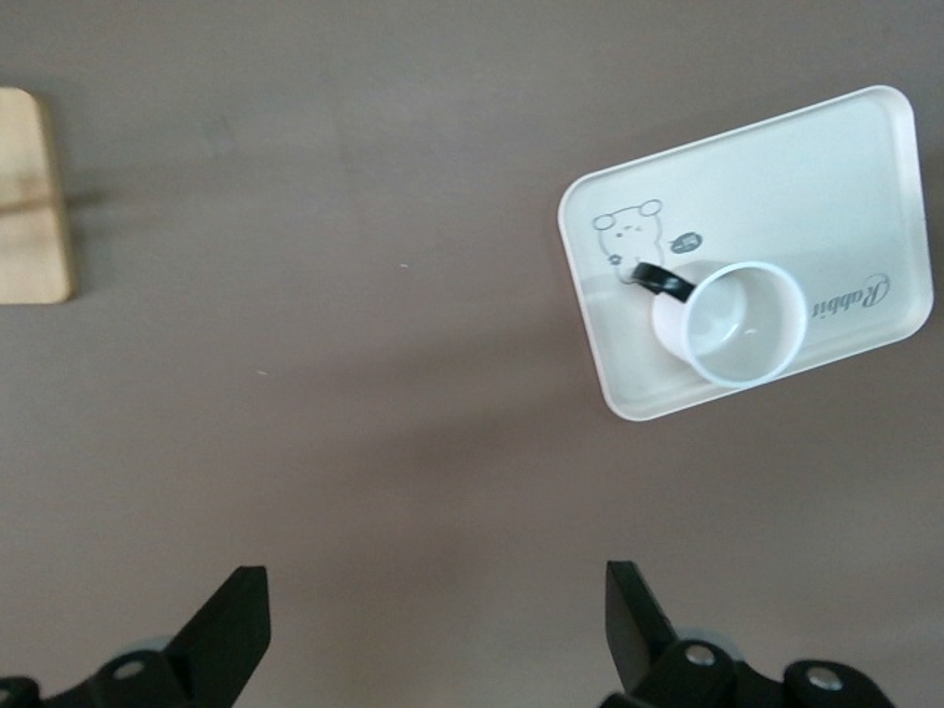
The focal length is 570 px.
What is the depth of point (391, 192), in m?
0.46
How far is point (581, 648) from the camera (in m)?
0.57
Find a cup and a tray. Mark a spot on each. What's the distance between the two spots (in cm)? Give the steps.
Cup: at (735, 325), depth: about 50.5 cm
Tray: at (811, 191), depth: about 48.4 cm
Difference in the image plane: about 12.7 cm
Depth difference = 50.5 - 48.4 = 2.1 cm
Distance = sqrt(difference in the image plane^2 + depth difference^2) = sqrt(12.7^2 + 2.1^2) = 12.9 cm
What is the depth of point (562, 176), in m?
0.47
